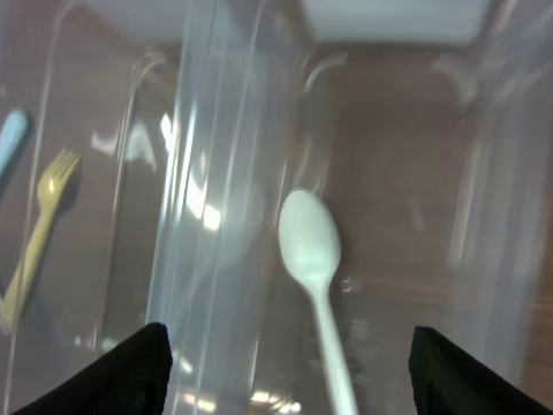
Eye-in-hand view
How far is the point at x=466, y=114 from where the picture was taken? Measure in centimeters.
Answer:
approx. 19.0 cm
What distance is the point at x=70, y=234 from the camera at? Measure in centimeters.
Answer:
approx. 29.2 cm
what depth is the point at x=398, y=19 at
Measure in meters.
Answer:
approx. 0.199 m
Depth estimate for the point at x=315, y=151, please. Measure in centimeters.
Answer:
approx. 21.9 cm
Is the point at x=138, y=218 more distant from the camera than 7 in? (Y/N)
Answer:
Y
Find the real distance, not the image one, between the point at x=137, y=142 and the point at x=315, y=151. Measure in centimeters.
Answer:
approx. 13.0 cm
